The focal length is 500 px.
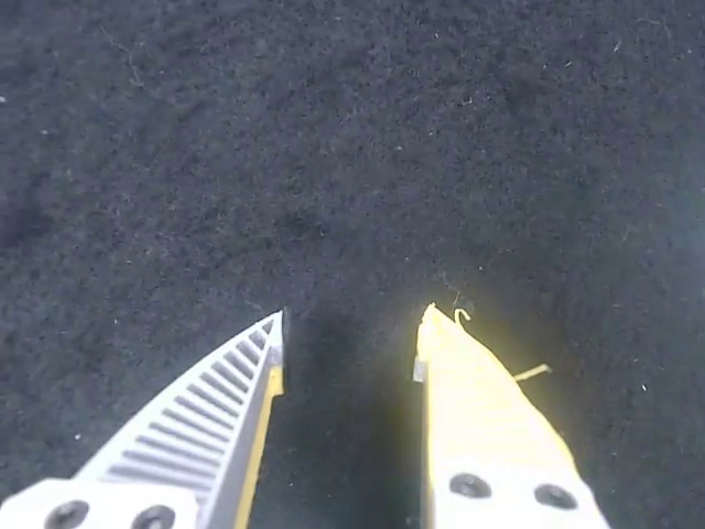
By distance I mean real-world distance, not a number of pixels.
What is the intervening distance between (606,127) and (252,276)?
123mm

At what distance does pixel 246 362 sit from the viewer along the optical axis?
10.2 centimetres

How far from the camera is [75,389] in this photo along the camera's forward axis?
128mm

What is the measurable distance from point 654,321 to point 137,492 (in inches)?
6.21

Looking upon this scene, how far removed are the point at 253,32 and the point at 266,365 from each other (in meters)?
0.10

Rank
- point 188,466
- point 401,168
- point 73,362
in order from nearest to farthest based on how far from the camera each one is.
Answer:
point 188,466, point 73,362, point 401,168

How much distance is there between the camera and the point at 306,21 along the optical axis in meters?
0.15

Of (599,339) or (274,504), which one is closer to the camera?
(274,504)

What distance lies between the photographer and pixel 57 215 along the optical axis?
13.1 cm

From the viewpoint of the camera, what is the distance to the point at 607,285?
15.8cm

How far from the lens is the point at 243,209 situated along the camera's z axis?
5.50 inches

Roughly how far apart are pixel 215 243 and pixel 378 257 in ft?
0.15

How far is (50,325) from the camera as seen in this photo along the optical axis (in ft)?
0.42

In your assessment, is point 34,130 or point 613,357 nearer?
point 34,130

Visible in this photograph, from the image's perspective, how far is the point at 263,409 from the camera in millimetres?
100

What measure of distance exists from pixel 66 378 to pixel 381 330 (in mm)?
84

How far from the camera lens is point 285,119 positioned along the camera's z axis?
0.14 m

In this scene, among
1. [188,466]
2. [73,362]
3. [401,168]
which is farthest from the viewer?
[401,168]

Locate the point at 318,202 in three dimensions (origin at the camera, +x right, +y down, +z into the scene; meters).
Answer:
(-0.006, -0.016, 0.143)

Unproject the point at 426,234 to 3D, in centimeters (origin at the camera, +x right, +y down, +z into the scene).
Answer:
(2.6, -0.7, 14.9)

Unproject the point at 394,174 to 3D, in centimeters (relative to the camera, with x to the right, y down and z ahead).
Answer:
(1.6, -2.4, 14.8)

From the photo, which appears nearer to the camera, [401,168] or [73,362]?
[73,362]

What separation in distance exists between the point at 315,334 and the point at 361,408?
0.080 feet
